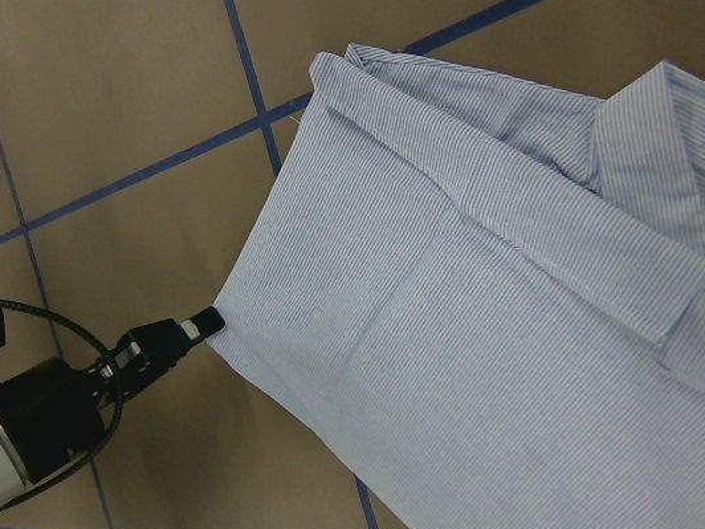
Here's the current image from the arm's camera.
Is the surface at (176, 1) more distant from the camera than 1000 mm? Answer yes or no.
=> no
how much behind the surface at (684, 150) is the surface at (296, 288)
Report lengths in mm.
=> 152 mm
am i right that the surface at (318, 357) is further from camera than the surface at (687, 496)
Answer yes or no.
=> yes
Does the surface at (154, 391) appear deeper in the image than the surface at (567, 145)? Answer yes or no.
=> yes
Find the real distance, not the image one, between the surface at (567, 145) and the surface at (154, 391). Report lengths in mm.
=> 477 mm
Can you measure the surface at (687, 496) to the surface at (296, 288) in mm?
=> 301 mm
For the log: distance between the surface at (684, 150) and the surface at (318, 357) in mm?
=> 295 mm
